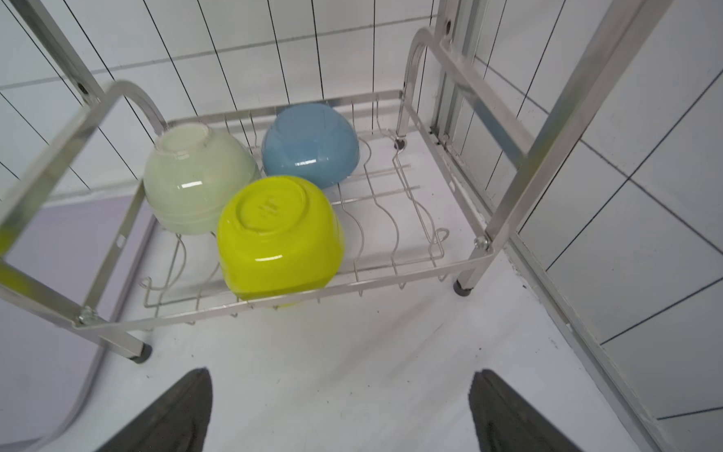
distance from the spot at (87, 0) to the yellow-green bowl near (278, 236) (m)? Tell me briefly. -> The distance of the spot at (87, 0) from the yellow-green bowl near (278, 236) is about 0.335 m.
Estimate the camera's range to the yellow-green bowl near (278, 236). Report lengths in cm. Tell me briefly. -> The yellow-green bowl near (278, 236) lies at roughly 19.1 cm from the camera.
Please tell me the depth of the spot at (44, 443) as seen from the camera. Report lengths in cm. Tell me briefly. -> From the lens, the spot at (44, 443) is about 19.6 cm away.
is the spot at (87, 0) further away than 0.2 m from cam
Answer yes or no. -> yes
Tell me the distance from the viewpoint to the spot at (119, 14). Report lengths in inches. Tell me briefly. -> The spot at (119, 14) is at a depth of 11.2 in.
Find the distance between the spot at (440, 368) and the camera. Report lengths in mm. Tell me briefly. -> Measured from the camera, the spot at (440, 368) is 228 mm away.
